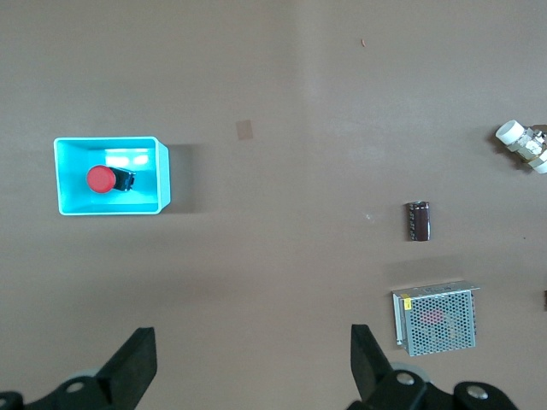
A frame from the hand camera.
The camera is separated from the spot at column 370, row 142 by 53.6 centimetres.
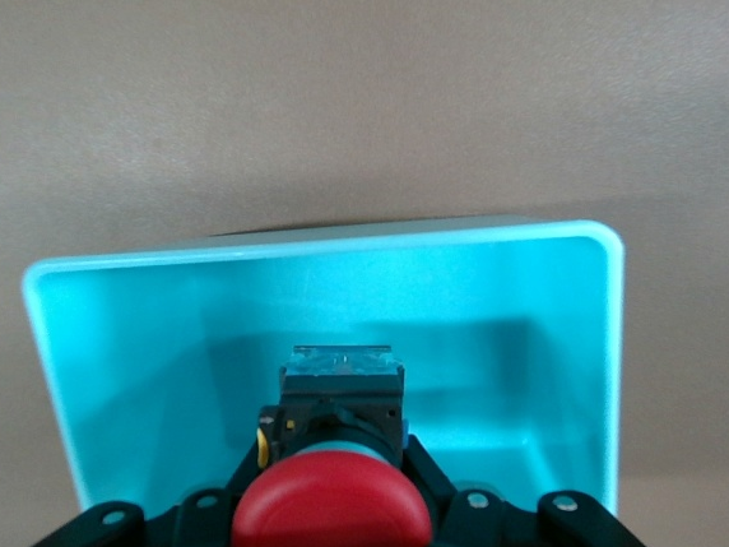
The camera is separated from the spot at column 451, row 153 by 17.4 centimetres.
